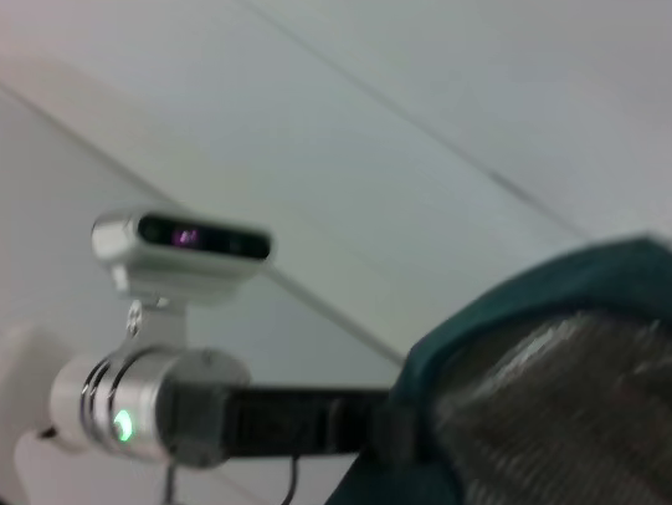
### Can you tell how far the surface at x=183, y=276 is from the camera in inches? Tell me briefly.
Approximately 15.3 inches.

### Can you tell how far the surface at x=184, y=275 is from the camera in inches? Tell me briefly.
Approximately 15.3 inches.

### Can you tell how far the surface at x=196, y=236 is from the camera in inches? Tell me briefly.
Approximately 14.8 inches.

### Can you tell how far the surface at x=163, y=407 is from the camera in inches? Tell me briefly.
Approximately 13.1 inches.

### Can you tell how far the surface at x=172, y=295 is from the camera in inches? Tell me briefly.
Approximately 15.4 inches.

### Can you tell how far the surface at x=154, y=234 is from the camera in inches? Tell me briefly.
Approximately 14.2 inches.

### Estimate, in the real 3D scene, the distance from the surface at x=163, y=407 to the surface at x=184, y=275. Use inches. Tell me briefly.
Looks like 3.1 inches.

